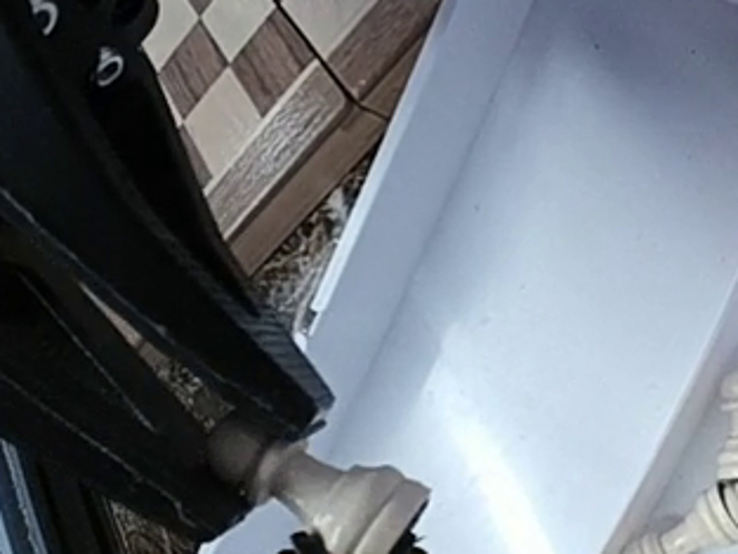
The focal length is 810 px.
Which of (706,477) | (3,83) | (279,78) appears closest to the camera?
(3,83)

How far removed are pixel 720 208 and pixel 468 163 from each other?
8.0 cm

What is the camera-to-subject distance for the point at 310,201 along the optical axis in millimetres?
279

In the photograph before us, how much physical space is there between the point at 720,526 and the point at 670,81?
0.12m

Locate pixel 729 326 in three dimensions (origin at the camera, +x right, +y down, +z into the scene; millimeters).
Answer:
(90, 14, 189)

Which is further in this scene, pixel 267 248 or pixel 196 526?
pixel 267 248

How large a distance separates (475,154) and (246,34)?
0.325ft

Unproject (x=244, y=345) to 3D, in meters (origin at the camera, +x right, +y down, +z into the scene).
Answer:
(-0.014, 0.008, 0.092)

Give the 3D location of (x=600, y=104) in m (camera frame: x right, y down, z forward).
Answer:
(0.068, -0.049, 0.225)

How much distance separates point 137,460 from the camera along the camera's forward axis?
0.09m

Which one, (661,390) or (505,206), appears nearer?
(661,390)

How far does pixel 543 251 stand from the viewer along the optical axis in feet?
0.76

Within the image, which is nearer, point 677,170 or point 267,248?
point 677,170

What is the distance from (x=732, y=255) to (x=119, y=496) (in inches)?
6.66

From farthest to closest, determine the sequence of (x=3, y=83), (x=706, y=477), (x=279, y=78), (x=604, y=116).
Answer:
1. (x=279, y=78)
2. (x=604, y=116)
3. (x=706, y=477)
4. (x=3, y=83)

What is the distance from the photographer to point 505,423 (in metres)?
0.23

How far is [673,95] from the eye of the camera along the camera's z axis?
0.698 feet

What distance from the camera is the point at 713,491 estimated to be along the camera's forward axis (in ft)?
0.61

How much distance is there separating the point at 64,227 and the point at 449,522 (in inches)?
7.23

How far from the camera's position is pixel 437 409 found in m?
0.25

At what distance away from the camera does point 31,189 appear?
84 mm

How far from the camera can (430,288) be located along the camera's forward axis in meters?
0.25

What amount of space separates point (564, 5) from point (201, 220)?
0.538ft
